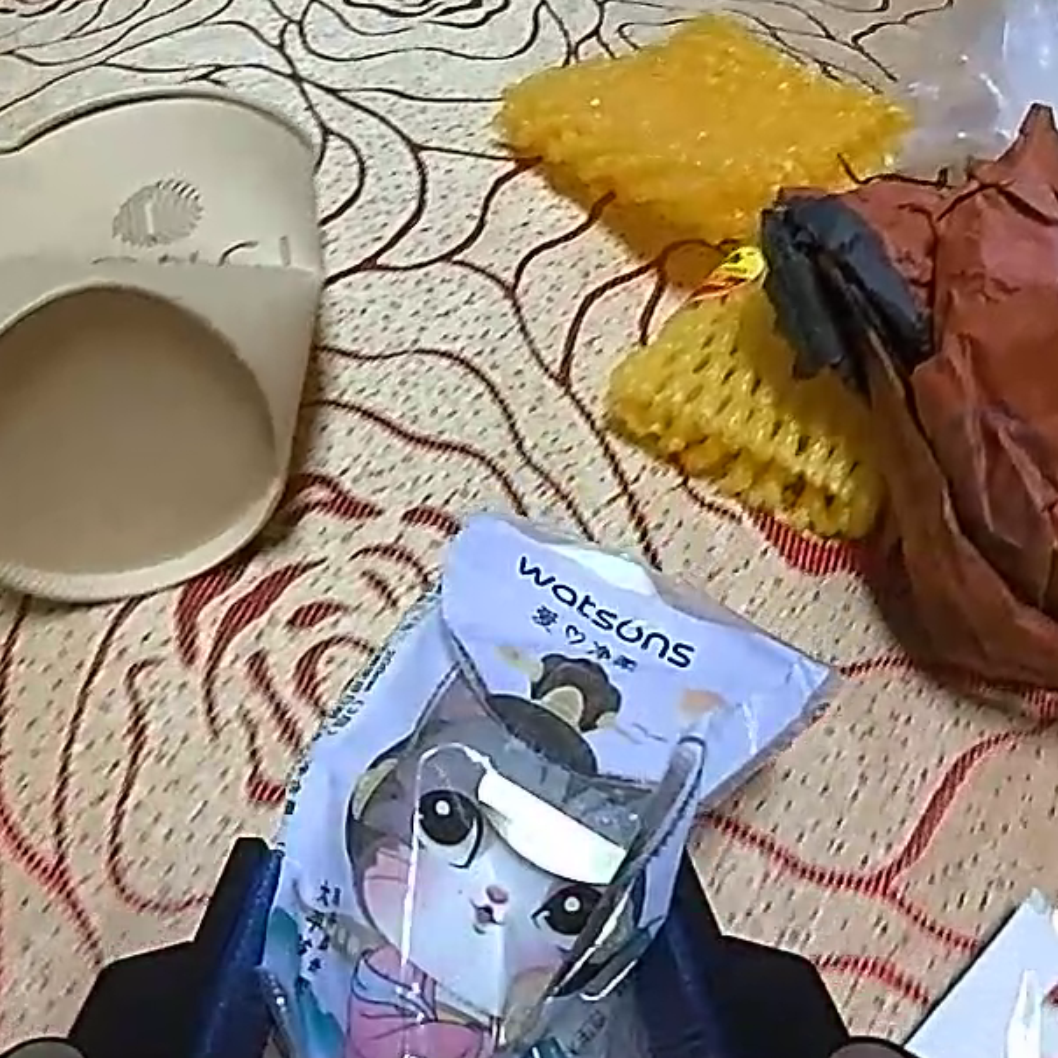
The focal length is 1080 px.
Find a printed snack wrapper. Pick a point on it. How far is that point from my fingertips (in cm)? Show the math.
Where the fingertips would meet: at (455, 886), depth ≈ 13.1 cm
Printed snack wrapper: at (500, 796), depth ≈ 10.9 cm
Ahead = object depth - fingertip depth = 10.9 - 13.1 = -2.2 cm
Right of the fingertips ≈ 0.5 cm
Down from the fingertips ≈ -1.5 cm
Straight-line distance = sqrt(ahead^2 + right^2 + down^2) = sqrt((-2.2)^2 + 0.5^2 + (-1.5)^2) = 2.7 cm
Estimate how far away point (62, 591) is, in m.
0.155
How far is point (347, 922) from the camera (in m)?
0.104
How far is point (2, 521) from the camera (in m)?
0.144
